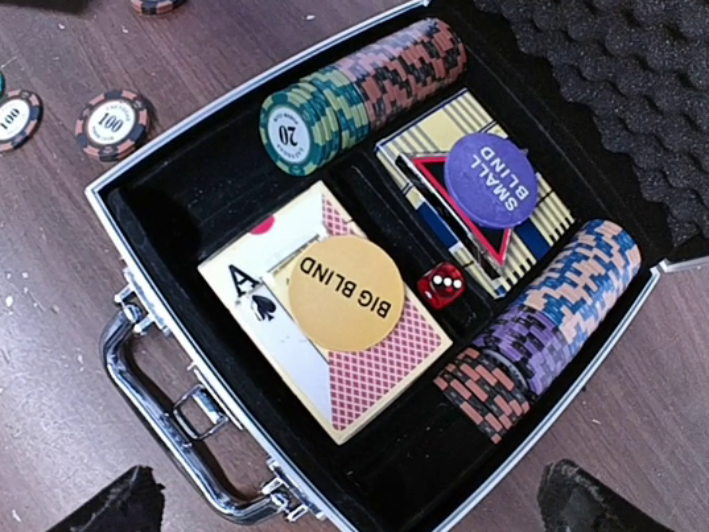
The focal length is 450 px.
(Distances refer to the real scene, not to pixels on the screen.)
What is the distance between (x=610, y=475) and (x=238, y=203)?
0.253 metres

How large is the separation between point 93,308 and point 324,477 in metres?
0.128

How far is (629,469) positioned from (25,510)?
0.328 m

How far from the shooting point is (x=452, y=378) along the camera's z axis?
0.566 ft

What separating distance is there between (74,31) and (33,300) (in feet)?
0.542

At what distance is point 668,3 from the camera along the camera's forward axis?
120 mm

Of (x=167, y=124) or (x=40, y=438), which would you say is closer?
(x=40, y=438)

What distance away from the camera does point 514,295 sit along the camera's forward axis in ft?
0.660

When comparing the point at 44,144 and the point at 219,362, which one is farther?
the point at 44,144

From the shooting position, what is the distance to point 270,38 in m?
0.232

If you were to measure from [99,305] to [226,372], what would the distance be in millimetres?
80

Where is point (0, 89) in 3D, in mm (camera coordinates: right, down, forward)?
(-209, -104, 192)

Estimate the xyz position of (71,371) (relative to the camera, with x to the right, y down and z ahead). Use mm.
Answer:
(-130, 49, 174)

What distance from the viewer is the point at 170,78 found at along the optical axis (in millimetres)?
215

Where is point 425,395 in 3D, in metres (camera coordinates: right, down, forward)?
(0.032, 0.058, 0.193)

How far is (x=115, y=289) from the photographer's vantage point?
18.7 cm

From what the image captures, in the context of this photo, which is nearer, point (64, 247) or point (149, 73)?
point (64, 247)

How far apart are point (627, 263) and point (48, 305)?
0.916ft

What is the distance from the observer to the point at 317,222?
0.185 meters

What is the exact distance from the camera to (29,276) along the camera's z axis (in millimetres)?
179

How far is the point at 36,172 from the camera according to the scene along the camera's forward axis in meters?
0.190

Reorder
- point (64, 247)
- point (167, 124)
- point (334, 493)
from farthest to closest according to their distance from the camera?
point (167, 124), point (64, 247), point (334, 493)

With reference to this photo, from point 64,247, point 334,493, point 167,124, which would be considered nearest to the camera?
point 334,493
